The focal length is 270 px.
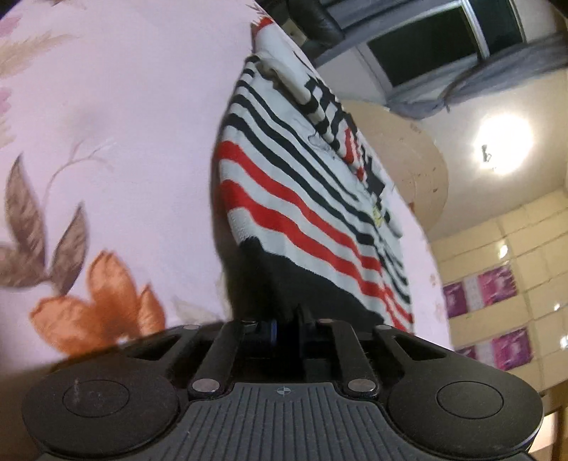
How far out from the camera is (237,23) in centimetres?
23.2

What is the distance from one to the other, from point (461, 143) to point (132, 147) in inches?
96.34

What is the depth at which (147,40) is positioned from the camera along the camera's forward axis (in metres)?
0.113

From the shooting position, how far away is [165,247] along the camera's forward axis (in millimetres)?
98

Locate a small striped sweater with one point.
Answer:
(302, 184)

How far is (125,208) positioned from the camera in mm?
86

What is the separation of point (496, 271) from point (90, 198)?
10.757 ft

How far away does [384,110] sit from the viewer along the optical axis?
163.8 cm

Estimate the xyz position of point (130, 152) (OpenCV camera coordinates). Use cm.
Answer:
(-6.4, -3.9, 9.3)

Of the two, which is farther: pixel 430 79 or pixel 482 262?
pixel 482 262

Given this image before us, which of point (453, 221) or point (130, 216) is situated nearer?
point (130, 216)

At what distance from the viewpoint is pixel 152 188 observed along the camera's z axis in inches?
3.86

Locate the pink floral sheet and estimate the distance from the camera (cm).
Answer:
[124,124], 9.3 cm

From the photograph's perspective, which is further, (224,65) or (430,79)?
(430,79)

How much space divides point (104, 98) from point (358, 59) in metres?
1.872

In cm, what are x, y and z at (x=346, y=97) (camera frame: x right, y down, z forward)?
(44.2, -105.9, 165.7)

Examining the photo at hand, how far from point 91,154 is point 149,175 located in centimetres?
2.8

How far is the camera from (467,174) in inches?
79.96

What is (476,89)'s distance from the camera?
128.2cm
